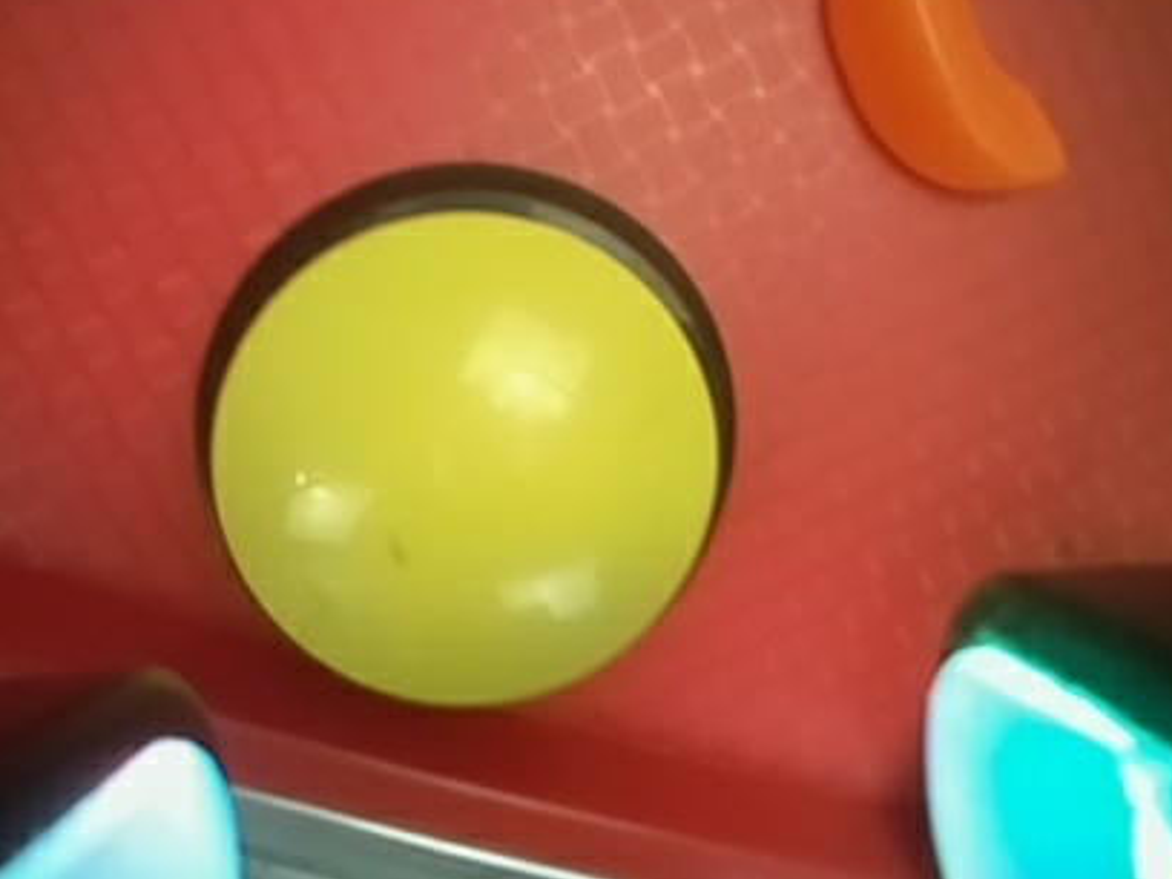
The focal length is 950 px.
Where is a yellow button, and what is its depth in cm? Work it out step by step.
Pixel: (472, 432)
Edge pixels: (287, 632), (641, 279)
Size in the image = sqrt((641 - 287)^2 + (632 - 279)^2) = 500 px
Physical size: about 6.9 cm
Distance from the camera = focal length * physical size / size in the image = 950 * 6.9 / 500 = 13.1 cm
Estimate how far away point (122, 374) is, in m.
0.154
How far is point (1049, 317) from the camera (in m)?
0.171
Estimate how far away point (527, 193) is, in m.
0.137
